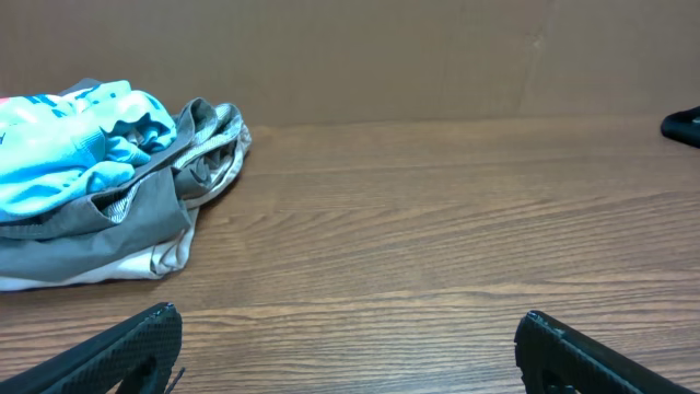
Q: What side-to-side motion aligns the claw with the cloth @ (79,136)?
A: Left 0.218 m.
